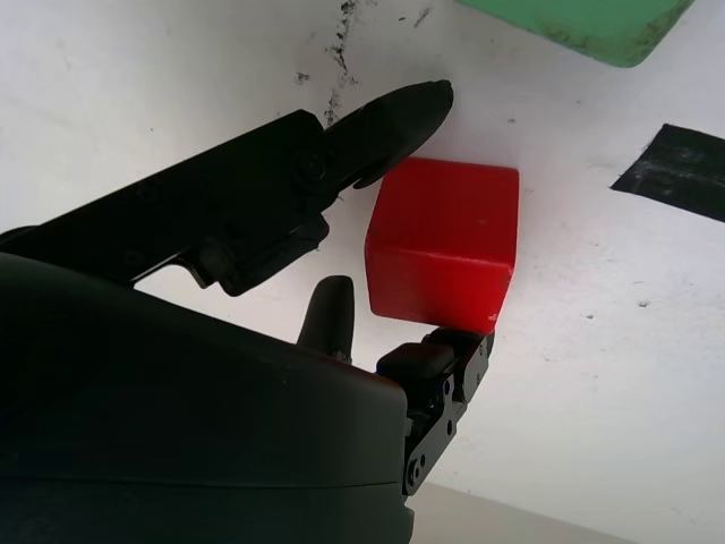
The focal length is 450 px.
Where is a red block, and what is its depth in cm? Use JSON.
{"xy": [442, 231], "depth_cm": 14.8}
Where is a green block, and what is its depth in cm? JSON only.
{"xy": [617, 33], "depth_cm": 7.7}
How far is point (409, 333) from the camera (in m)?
0.30
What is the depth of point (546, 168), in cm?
16.6
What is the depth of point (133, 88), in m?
0.18
